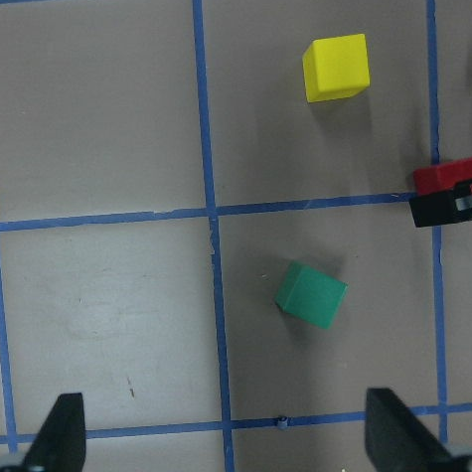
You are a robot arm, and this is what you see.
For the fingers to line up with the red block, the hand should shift 0.237 m right.
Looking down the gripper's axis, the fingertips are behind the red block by 0.295 m.
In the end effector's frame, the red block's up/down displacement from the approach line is 0.084 m up.
